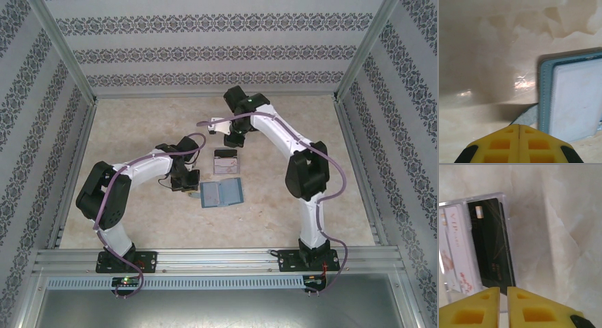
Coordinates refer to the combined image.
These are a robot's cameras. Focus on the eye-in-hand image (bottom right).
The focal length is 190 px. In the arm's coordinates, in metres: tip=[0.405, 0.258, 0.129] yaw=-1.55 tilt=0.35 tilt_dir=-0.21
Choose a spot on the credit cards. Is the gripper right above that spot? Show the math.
Credit cards: at (491, 247)
Going straight down, the gripper lands at: (497, 259)
Gap right in the picture: about -0.005 m
Gap up in the picture: about 0.009 m
Picture right, in the arm's axes = (cos(yaw), sin(yaw)) = (cos(-1.55), sin(-1.55)) = (0.021, -1.000)
Picture up, in the arm's axes = (-sin(yaw), cos(yaw)) = (1.000, 0.021)
Move = gap right * picture right + gap up * picture up = -0.005 * (0.021, -1.000) + 0.009 * (1.000, 0.021) = (0.009, 0.005) m
Target = tip + move = (0.405, 0.258) + (0.009, 0.005) = (0.414, 0.263) m
Distance to move = sqrt(0.009^2 + 0.005^2) = 0.010 m
Lined up (within 0.02 m)? 0.010 < 0.02, so yes
